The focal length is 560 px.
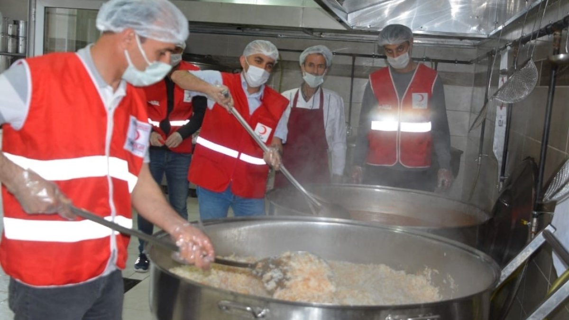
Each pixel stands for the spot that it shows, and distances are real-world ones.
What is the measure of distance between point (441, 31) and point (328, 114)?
2.76ft

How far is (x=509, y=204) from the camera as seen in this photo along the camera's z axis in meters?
2.29

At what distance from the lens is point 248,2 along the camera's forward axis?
4766 mm

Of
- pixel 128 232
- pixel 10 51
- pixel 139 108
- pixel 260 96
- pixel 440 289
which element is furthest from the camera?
pixel 10 51

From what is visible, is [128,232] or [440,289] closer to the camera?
[128,232]

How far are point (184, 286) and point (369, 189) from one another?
1.60m

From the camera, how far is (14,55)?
5379mm

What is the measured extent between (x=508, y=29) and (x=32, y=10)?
398cm

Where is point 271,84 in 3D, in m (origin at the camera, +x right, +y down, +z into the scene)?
(-0.12, -0.74, 5.54)

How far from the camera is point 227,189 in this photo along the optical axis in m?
2.78

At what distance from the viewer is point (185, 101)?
3.44m

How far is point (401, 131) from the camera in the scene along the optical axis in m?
3.16

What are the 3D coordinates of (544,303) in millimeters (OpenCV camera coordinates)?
(646, 357, 1403)

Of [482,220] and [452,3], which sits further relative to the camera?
[452,3]

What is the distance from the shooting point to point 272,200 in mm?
2471

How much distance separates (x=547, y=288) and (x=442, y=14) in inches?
70.6

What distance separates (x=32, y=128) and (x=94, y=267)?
1.20 feet

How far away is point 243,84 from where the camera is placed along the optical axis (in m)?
2.84

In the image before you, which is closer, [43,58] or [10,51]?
[43,58]

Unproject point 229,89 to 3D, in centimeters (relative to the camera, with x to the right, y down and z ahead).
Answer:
(-27, -35, 282)

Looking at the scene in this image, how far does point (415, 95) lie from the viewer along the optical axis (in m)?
3.17

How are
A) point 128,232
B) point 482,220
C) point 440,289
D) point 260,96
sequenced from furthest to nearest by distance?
point 260,96, point 482,220, point 440,289, point 128,232

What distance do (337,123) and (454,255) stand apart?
1.86 m
